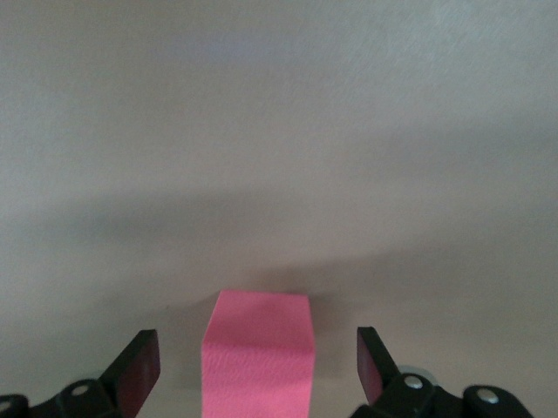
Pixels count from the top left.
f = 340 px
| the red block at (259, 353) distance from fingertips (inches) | 0.4 |
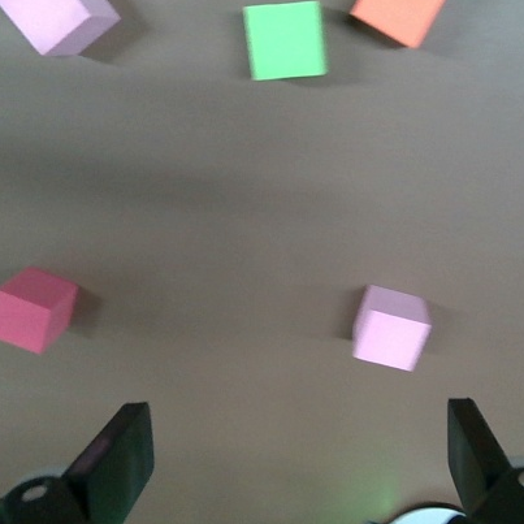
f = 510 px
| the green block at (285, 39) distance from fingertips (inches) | 13.2 |
